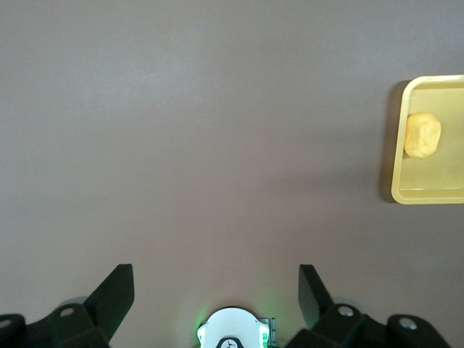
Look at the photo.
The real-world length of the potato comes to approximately 9 cm.
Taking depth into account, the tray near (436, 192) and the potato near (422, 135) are 15 cm apart.
